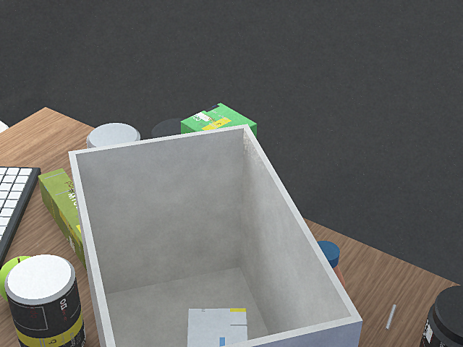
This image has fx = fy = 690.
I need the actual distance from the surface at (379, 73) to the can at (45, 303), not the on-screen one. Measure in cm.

245 cm

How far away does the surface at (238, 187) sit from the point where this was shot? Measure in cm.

82 cm

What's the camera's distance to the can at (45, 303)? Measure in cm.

71 cm

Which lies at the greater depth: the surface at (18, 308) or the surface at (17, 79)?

the surface at (17, 79)

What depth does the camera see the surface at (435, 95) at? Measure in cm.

281 cm

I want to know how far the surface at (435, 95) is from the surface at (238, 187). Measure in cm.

217 cm

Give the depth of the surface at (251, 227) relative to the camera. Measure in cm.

81 cm

